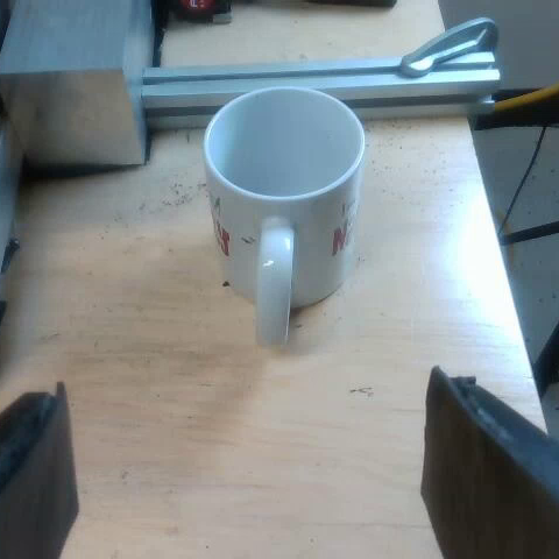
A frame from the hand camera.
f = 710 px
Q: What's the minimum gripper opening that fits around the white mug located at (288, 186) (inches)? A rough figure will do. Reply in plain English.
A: For the white mug located at (288, 186), the width is 3 in.
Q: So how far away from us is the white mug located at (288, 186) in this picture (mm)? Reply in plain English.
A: The camera sees the white mug located at (288, 186) at a depth of 427 mm.
